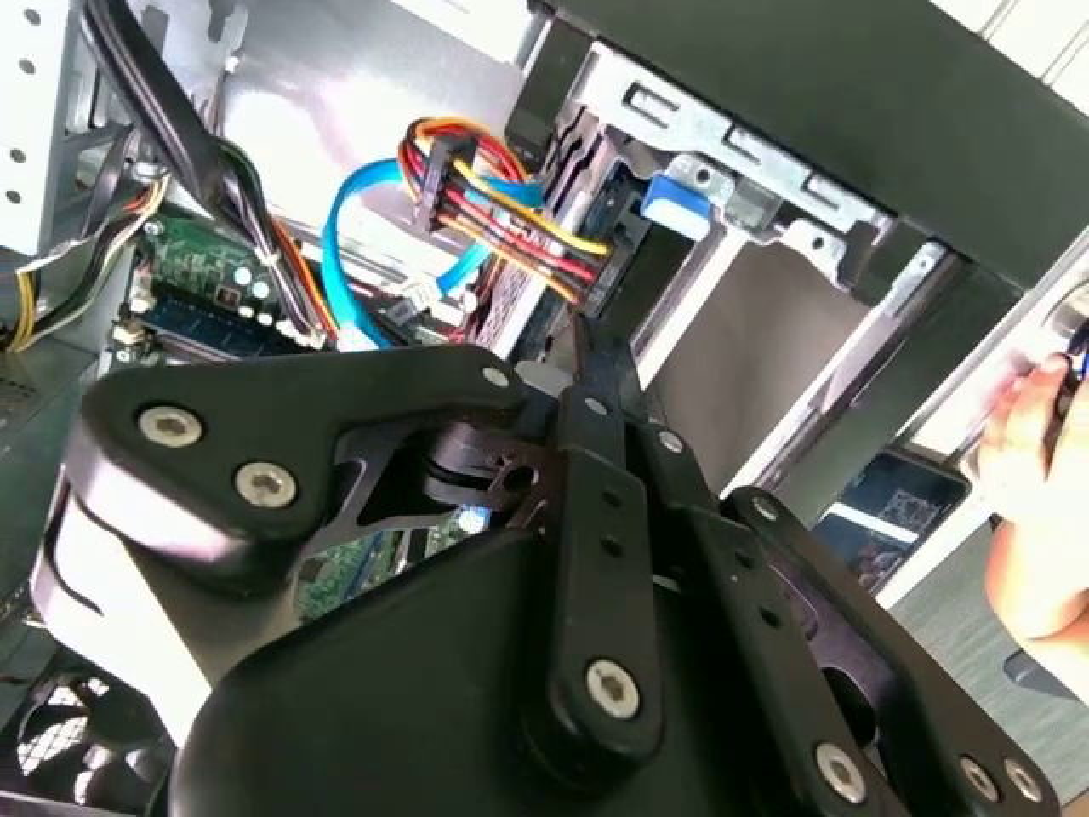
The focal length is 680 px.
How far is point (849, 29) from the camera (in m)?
0.132
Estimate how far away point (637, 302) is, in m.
0.184
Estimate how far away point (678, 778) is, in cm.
6.7
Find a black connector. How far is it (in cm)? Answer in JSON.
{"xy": [448, 148], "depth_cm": 16.0}
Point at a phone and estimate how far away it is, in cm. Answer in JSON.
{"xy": [906, 494], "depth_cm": 41.2}
